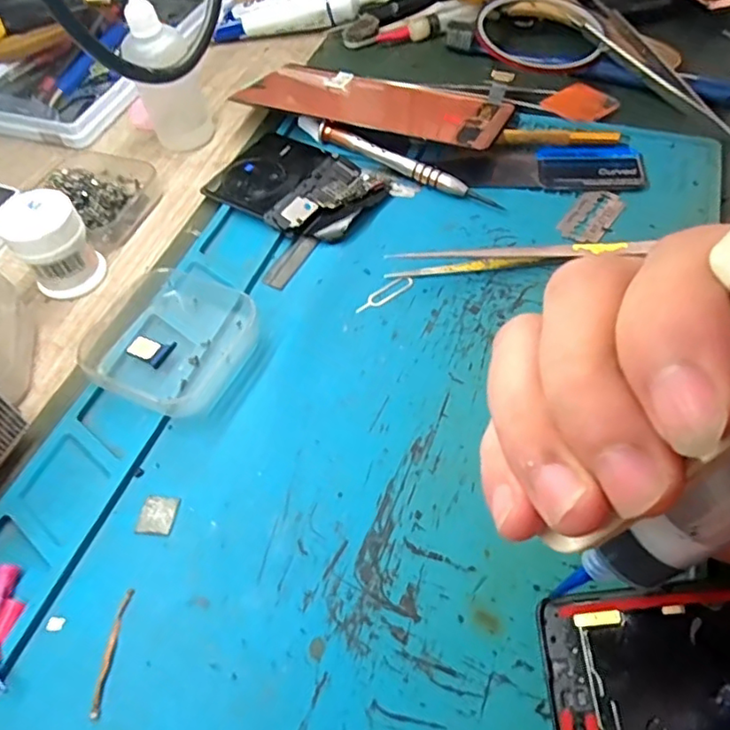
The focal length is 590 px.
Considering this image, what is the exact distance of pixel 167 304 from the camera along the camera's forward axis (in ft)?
0.90

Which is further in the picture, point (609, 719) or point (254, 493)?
point (254, 493)

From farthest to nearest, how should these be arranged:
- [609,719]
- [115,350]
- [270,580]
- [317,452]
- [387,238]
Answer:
[387,238] > [115,350] > [317,452] > [270,580] > [609,719]

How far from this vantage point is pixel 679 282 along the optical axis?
99 millimetres

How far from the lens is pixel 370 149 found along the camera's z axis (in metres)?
0.33

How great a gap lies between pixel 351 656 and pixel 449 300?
156mm

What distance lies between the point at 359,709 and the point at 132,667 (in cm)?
7.5

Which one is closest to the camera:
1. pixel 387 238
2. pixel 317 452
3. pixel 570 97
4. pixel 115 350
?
pixel 317 452

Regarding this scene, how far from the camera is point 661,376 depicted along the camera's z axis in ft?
0.31

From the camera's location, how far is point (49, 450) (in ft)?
0.77

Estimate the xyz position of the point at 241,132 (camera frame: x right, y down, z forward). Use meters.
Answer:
(-0.078, -0.147, 0.371)

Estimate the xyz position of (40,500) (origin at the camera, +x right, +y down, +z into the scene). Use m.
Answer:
(-0.123, 0.051, 0.222)

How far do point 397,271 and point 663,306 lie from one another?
194 millimetres

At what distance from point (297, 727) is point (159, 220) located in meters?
0.26

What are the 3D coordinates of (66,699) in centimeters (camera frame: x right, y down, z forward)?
(-9.5, 10.6, 18.6)

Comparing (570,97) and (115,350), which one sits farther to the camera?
(570,97)

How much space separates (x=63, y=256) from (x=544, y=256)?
22.8cm

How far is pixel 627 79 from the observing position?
363 mm

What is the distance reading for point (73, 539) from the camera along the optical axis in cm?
21.4

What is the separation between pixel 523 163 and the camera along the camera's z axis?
32.7cm

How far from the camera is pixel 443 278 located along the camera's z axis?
0.921 feet

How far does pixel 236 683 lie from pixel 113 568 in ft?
0.20

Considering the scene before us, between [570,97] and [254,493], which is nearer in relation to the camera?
[254,493]
